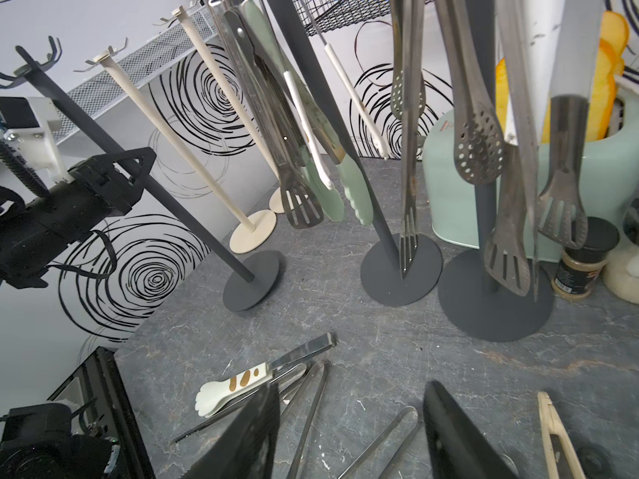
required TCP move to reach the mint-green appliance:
Right by 24.3 centimeters; up by 3.4 centimeters; forward by 19.4 centimeters
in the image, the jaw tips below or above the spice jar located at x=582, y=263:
Below
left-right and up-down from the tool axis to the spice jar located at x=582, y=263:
Right by 23.9 centimeters; down by 5.7 centimeters
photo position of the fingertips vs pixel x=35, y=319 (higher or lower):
Lower
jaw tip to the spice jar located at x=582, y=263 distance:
30.5 centimeters
